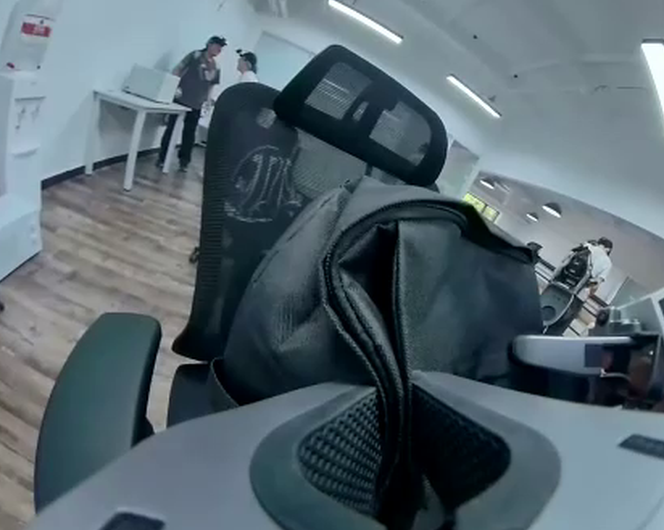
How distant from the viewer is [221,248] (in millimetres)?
441

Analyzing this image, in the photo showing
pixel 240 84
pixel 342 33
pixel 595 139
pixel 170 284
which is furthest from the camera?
pixel 342 33

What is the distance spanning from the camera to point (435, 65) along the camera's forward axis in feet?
11.446

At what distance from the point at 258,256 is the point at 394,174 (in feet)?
1.101

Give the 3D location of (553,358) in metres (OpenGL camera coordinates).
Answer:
(0.165, -0.076, -0.131)

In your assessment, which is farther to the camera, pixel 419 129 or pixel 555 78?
pixel 555 78

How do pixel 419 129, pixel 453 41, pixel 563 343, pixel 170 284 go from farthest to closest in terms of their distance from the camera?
pixel 453 41, pixel 170 284, pixel 419 129, pixel 563 343

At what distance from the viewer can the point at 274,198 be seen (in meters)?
0.451

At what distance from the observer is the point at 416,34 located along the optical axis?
3.127 meters

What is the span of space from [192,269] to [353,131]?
4.957 feet

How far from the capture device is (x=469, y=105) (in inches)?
150.05

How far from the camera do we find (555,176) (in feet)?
9.537

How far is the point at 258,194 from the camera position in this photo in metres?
0.437

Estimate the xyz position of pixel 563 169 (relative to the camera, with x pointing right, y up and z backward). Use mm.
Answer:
(3800, 1632, -2745)

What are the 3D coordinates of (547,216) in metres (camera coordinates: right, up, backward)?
(4.766, 1.090, -4.047)

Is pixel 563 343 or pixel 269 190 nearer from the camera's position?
pixel 563 343

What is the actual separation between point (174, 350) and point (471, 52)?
5389mm

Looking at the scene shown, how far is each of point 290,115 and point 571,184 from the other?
4629mm

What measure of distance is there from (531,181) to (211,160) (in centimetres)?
502.7

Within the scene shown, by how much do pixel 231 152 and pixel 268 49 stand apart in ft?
16.224

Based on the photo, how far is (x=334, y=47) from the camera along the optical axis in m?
0.332

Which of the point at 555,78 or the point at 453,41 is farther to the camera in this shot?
the point at 453,41

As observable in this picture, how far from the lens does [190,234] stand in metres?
1.910
